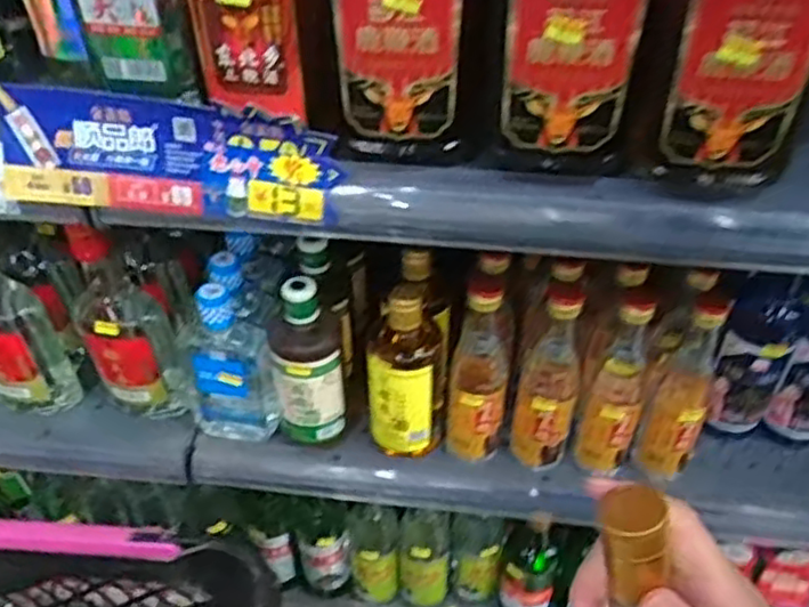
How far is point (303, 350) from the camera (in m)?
0.684
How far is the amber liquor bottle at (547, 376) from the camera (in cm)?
68.6
